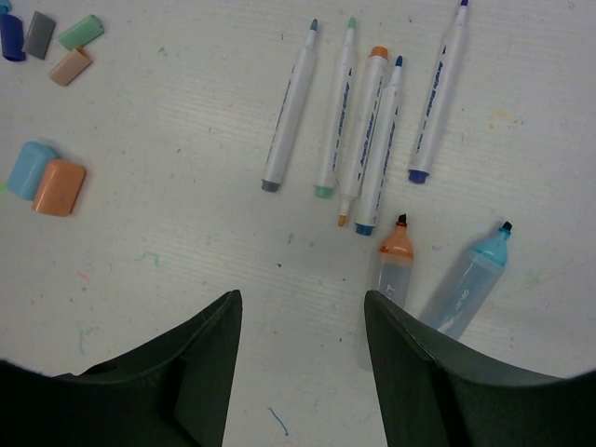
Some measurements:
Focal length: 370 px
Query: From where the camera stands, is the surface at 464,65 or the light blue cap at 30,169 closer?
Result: The surface at 464,65 is nearer.
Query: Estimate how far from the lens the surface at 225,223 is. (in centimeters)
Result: Roughly 25.7 centimeters from the viewpoint.
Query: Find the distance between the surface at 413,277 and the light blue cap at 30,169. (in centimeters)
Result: Looks like 27.9 centimeters.
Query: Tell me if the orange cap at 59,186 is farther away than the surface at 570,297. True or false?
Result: True.
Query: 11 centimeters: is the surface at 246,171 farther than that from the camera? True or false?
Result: True.
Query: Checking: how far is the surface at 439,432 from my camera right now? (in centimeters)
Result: About 7.1 centimeters from the camera.
